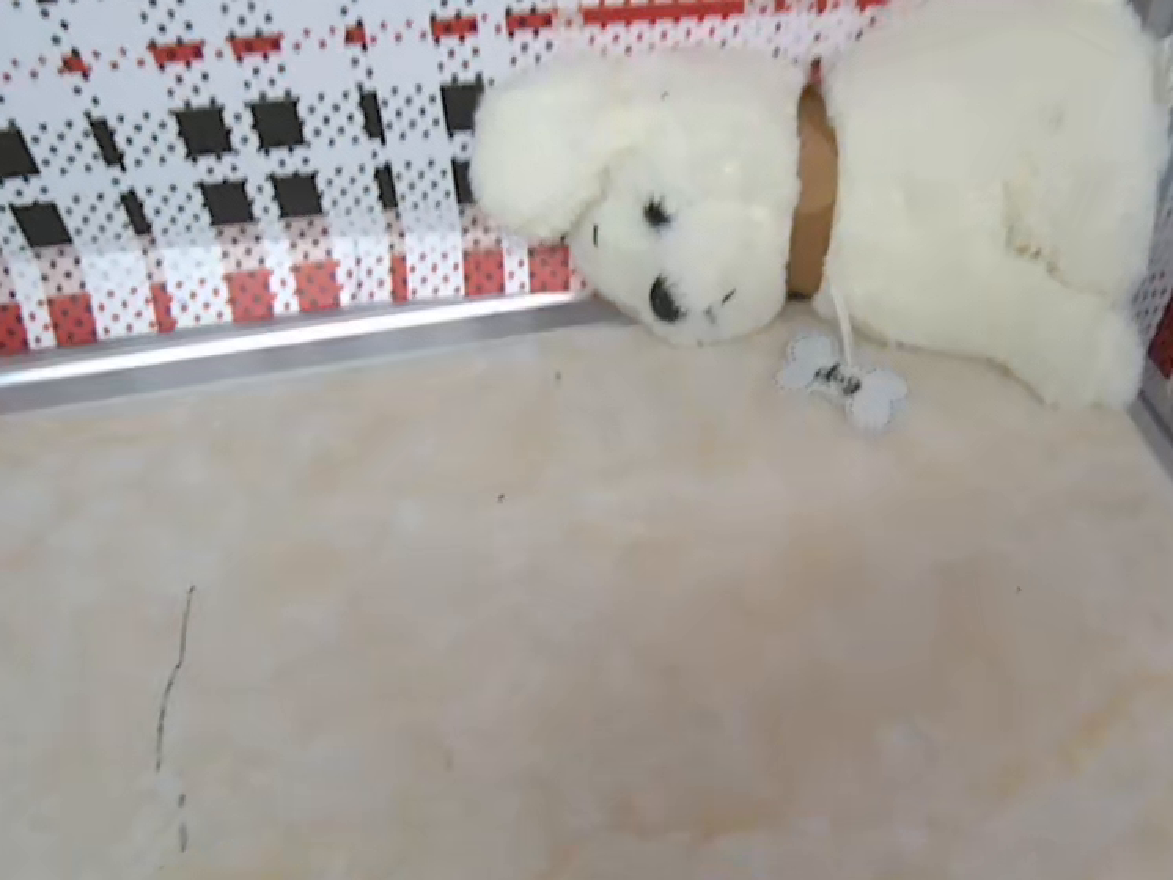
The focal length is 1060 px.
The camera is 11.7 inches above the floor.
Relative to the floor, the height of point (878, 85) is 4.3 inches.
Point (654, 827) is 0.0 inches above the floor.
